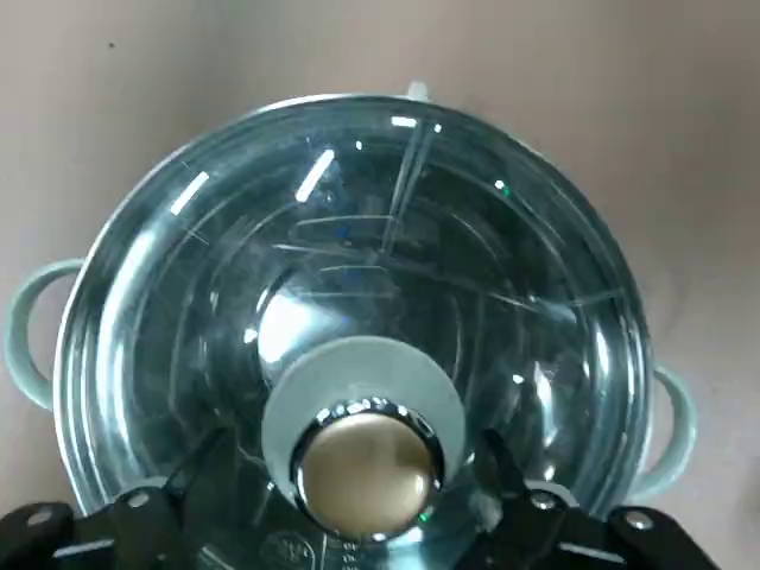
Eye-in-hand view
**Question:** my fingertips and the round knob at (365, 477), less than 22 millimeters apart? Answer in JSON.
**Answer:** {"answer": false}

